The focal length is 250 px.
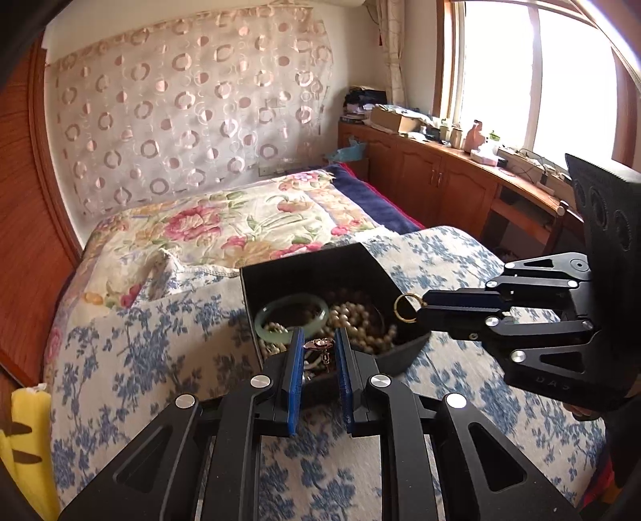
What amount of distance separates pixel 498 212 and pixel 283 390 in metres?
1.357

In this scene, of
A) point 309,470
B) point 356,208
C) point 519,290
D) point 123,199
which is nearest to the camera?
point 519,290

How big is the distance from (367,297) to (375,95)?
2101 millimetres

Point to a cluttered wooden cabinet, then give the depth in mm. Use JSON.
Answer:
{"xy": [449, 176], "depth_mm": 1211}

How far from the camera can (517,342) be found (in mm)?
90

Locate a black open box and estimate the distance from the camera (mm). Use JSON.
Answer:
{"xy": [405, 354], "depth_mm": 172}

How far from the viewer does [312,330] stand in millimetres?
206

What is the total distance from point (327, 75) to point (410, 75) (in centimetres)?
69.9

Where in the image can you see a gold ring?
(407, 307)

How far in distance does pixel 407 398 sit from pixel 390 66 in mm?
2253

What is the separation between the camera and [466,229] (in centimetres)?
122.9

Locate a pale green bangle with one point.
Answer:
(291, 318)

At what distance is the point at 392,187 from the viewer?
166.8 centimetres

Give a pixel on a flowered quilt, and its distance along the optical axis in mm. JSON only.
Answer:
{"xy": [224, 228], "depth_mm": 915}

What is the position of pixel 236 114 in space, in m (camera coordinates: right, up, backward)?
(-0.639, 1.205, -1.524)

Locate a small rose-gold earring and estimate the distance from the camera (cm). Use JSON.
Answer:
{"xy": [319, 344], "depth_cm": 12.7}

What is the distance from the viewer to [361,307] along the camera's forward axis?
0.221m

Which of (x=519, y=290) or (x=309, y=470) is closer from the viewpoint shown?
(x=519, y=290)

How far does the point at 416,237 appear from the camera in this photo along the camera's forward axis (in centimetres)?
37.1

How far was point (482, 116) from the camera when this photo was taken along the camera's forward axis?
1246mm

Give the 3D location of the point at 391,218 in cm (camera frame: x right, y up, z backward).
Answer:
(30.0, 23.0, -99.3)

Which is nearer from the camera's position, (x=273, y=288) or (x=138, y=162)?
(x=273, y=288)

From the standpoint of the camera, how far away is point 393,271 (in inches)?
12.15
